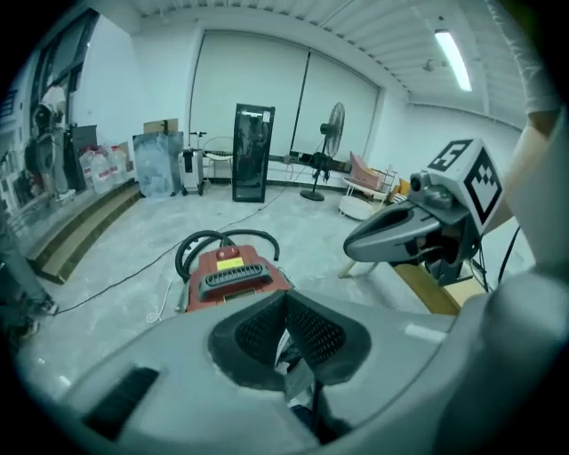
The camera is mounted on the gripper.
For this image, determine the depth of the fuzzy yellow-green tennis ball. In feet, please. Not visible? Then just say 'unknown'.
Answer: unknown
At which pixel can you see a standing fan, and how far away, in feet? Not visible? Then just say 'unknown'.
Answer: (x=329, y=142), 5.9 feet
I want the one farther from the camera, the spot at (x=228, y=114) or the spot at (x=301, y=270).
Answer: the spot at (x=228, y=114)
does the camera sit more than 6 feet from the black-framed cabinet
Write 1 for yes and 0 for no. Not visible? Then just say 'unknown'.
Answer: 0
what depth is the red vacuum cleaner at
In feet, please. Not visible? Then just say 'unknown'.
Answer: around 0.8 feet
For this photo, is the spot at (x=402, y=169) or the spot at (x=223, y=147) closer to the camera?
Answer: the spot at (x=223, y=147)
